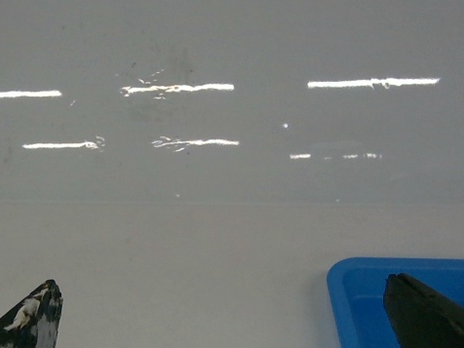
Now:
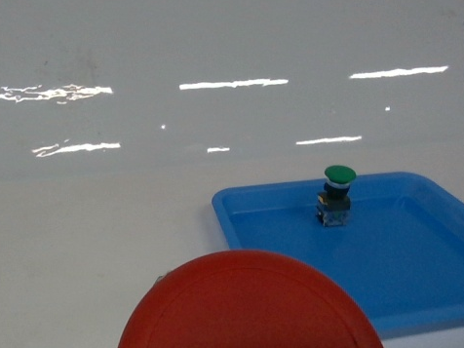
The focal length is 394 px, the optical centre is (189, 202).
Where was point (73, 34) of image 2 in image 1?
[168, 28]
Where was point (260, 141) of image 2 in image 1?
[408, 178]
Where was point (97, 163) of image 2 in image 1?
[184, 188]
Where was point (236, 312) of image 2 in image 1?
moved
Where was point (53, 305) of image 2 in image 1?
out of view
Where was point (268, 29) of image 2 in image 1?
[442, 17]
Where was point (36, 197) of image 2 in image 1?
[104, 227]
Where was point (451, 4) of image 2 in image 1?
out of view
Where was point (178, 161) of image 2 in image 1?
[287, 195]
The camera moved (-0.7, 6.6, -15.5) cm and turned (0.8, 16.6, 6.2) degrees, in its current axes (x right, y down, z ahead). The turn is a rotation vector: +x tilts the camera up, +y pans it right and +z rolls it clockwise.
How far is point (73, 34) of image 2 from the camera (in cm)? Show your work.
In image 1: (168, 28)
Lens distortion: small
Without the rotation = (168, 28) rotated by (-0.8, -16.6, -6.2) degrees = (29, 33)
Parallax in x = 29 − 73 = -44 px
Pixels from centre = 29 − 189 = -160 px
Depth = (focal length × move right − pixels from centre × move ahead) / parallax = (394 × (-0.7) − (-160) × (-15.5)) / (-44) = (-275.8 − 2480) / (-44) = -2755.8 / (-44) = 62.6 cm
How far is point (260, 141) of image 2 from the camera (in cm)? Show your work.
In image 1: (408, 178)
Lens distortion: small
Without the rotation = (408, 178) rotated by (-0.8, -16.6, -6.2) degrees = (273, 170)
Parallax in y = 170 − 141 = 29 px
Pixels from centre = 170 − 202 = -32 px
Depth = (focal length × move down − pixels from centre × move ahead) / parallax = (394 × 6.6 − (-32) × (-15.5)) / 29 = (2600.4 − 496) / 29 = 2104.4 / 29 = 72.6 cm
